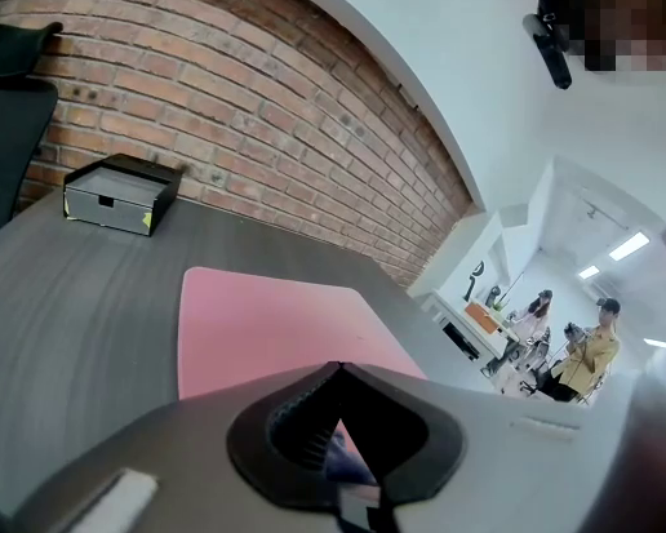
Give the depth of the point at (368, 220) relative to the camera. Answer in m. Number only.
0.877
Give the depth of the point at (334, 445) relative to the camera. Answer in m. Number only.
0.125
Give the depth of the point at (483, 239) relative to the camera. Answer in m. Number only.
1.207
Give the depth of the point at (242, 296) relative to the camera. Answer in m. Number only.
0.318
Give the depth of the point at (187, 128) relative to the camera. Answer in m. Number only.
0.392
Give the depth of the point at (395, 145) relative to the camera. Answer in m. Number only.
0.704
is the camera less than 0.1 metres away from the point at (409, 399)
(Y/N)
Y
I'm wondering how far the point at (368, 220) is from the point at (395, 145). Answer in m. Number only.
0.344
